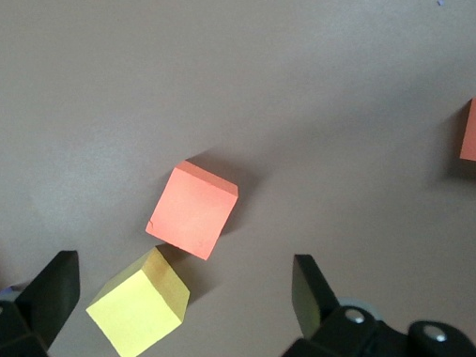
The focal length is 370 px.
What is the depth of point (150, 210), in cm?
37.1
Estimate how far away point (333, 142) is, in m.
0.355
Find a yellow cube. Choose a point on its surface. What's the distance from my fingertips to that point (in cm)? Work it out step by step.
Where the fingertips would meet: at (186, 273), depth ≈ 16.4 cm
Yellow cube: at (138, 303), depth ≈ 31.4 cm
Forward = object depth - fingertip depth = 31.4 - 16.4 = 15.0 cm
Right of the fingertips ≈ -5.1 cm
Down from the fingertips ≈ 8.4 cm
Distance = sqrt(forward^2 + right^2 + down^2) = sqrt(15.0^2 + (-5.1)^2 + 8.4^2) = 17.9 cm
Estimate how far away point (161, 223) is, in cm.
31.0
